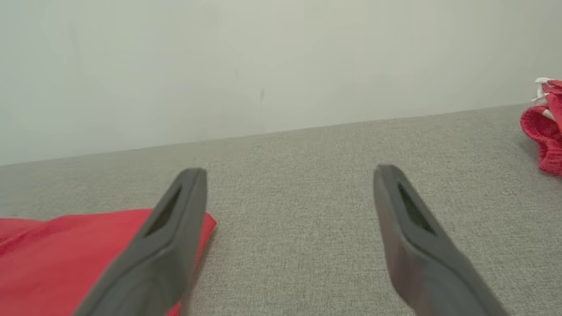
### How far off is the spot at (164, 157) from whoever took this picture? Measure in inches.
18.8

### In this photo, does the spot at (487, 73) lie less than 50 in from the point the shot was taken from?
yes

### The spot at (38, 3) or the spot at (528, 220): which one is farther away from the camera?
spot at (38, 3)

